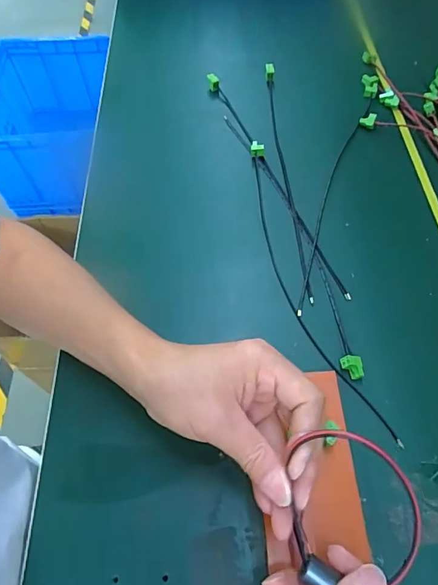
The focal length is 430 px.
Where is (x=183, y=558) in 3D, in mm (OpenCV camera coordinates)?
(-25, 189, 324)

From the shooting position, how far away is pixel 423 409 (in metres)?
0.37

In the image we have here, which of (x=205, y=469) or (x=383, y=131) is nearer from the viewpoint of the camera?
(x=205, y=469)

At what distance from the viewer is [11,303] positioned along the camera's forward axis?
1.156 feet

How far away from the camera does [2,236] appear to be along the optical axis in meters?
0.36

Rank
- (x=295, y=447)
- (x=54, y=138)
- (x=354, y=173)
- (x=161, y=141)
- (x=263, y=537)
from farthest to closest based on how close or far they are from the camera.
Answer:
(x=54, y=138) → (x=161, y=141) → (x=354, y=173) → (x=263, y=537) → (x=295, y=447)

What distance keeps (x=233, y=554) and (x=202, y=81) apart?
1.767ft

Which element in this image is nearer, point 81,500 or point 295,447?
point 295,447

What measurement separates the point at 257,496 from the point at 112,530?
5.03 inches

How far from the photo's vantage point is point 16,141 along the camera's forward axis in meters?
0.99

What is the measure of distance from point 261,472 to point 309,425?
0.04 meters

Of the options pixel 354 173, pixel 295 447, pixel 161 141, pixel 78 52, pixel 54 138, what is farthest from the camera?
pixel 78 52

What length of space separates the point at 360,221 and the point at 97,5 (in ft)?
7.61

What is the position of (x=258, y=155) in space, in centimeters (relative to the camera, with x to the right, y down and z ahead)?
(4.8, -16.6, 50.1)

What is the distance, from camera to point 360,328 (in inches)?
15.83

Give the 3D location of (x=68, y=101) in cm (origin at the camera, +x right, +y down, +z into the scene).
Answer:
(-48.4, -62.1, 136.1)

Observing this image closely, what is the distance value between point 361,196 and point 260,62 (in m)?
0.27

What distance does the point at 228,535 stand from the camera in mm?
327

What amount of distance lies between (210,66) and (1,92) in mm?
891

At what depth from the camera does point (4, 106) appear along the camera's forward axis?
1219 mm

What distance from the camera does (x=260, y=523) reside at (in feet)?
1.08

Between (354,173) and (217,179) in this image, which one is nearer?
(354,173)

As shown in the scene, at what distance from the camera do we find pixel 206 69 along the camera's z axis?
580 millimetres
